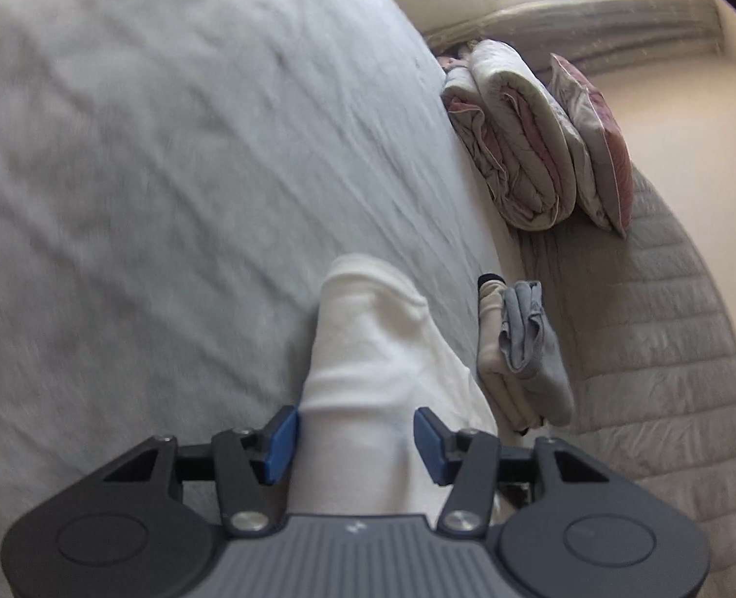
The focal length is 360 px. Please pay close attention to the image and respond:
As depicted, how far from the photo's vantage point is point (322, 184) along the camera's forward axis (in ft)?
0.783

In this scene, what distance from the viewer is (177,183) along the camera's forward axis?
0.137 metres

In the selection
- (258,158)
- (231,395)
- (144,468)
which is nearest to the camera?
(144,468)

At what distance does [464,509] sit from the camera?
0.061m

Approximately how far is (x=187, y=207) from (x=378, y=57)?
0.483 meters

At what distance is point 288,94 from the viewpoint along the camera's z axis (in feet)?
0.763

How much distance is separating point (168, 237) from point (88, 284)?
0.133ft

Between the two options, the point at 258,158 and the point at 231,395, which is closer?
the point at 231,395

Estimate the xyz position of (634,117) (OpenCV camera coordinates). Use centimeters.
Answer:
(139.2, -98.5, 135.0)

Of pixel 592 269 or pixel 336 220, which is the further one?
pixel 592 269

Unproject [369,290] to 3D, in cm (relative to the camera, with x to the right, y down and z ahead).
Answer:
(0.1, -0.4, 18.0)

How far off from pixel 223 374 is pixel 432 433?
0.275 feet

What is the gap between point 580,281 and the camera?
3.076 ft

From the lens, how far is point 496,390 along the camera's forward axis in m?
0.444

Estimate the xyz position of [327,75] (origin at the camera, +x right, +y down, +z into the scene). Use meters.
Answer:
(-0.036, -0.213, 0.298)

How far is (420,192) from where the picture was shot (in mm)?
413

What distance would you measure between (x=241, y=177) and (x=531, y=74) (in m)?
1.068

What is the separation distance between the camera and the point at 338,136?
27.9cm

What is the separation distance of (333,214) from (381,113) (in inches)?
8.76

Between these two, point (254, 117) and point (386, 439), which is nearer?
point (386, 439)

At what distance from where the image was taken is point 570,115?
92.6 centimetres

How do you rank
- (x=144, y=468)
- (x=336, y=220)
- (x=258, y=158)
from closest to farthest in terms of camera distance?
(x=144, y=468)
(x=258, y=158)
(x=336, y=220)

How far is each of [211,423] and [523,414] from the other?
1.508 feet
